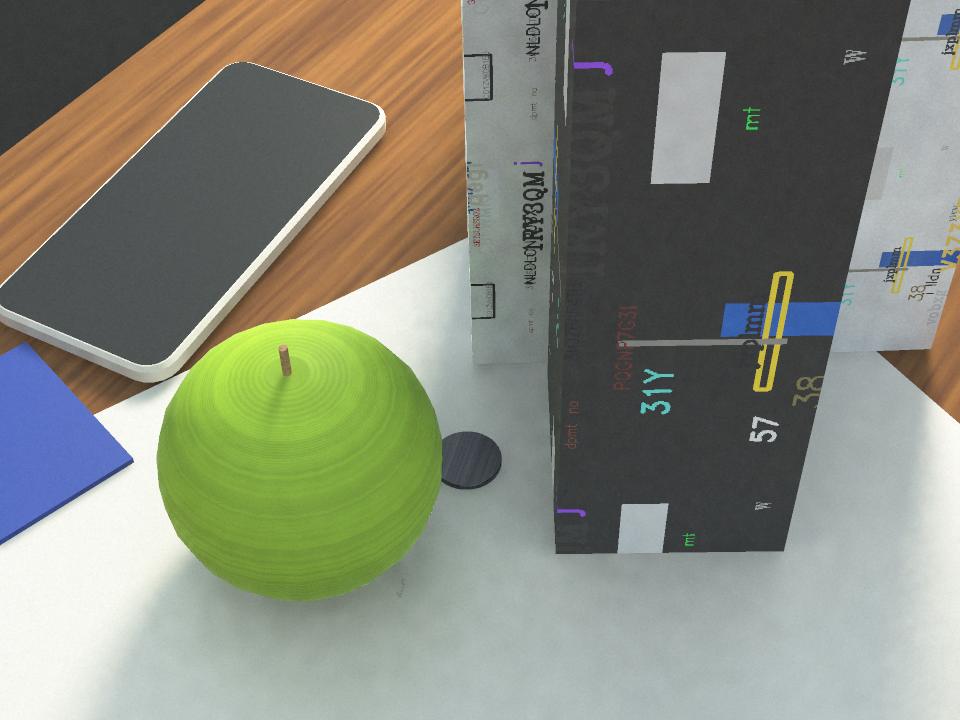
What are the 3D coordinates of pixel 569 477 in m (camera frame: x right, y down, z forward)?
(0.026, 0.034, 0.440)

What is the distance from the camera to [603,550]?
0.467 meters

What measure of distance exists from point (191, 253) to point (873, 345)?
0.783 ft

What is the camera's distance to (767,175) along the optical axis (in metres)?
0.355

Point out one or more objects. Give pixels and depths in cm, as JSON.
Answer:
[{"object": "phone", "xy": [190, 221], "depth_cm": 55.8}]

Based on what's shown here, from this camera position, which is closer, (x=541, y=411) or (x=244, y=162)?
(x=541, y=411)

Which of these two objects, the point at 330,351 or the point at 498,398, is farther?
the point at 498,398

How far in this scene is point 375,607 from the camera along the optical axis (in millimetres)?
458

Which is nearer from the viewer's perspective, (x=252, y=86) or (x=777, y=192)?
(x=777, y=192)

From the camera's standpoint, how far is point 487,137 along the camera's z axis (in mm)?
447

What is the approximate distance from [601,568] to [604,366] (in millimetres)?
87

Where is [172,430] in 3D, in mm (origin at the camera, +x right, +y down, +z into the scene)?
(-85, 19, 425)

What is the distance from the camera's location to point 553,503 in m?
0.480

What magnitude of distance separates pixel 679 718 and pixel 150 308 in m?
0.228

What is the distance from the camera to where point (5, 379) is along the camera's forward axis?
1.697 feet

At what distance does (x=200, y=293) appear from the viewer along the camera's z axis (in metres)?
0.534

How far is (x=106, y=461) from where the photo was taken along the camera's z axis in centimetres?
49.3

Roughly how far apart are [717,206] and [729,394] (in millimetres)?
69
